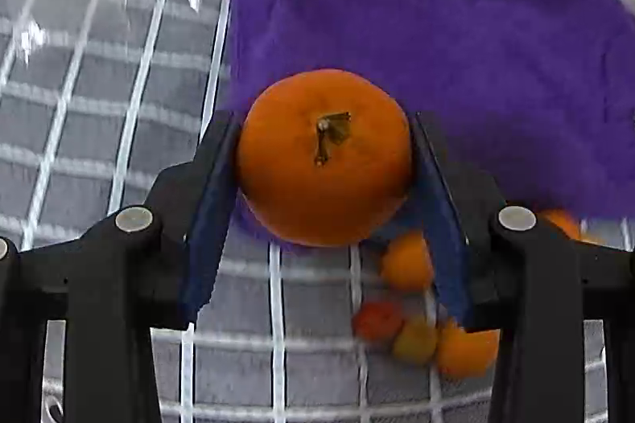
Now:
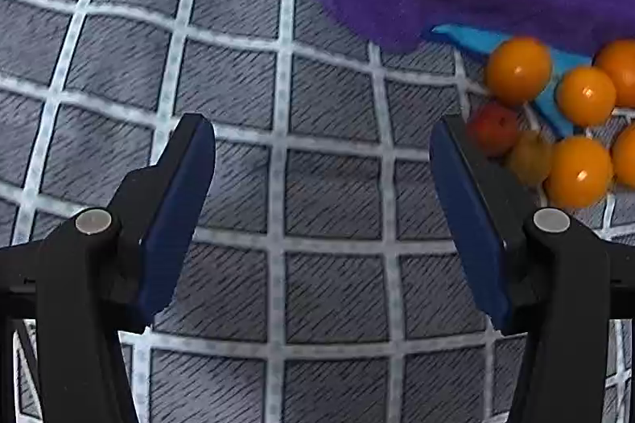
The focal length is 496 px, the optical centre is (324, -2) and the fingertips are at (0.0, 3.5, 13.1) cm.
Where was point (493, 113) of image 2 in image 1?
[379, 306]
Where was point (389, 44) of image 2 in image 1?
[287, 249]
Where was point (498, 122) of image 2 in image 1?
[382, 316]
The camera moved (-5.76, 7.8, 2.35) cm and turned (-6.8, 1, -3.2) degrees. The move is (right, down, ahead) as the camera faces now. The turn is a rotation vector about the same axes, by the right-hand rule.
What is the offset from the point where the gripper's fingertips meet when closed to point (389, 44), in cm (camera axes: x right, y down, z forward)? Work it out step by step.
Same point in image 1: (287, 249)
Lens distortion: too large to triangulate
Depth by eye ≈ 21.7 cm
Right of the camera = (x - centre x) × depth / focal length = (389 - 324) × 21.7 / 496 = 2.8 cm
Down from the camera = (y - centre y) × depth / focal length = (44 - (-2)) × 21.7 / 496 = 2.0 cm
From the fingertips = (right, down, depth) - fingertips = (2.8, 2.0, 21.7) - (0.0, 3.5, 13.1) = (2.8, -1.5, 8.6) cm
Between the fingers? no
